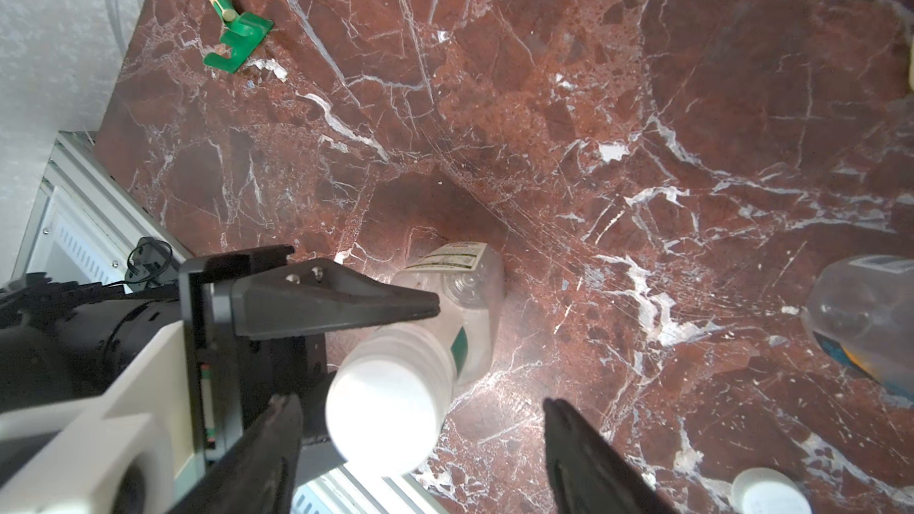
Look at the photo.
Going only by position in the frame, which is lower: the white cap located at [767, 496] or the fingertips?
the white cap located at [767, 496]

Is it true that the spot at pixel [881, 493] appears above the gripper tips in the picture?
no

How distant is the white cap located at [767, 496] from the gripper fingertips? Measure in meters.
0.316

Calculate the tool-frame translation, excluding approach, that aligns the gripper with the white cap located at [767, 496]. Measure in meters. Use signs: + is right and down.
(0.246, 0.184)

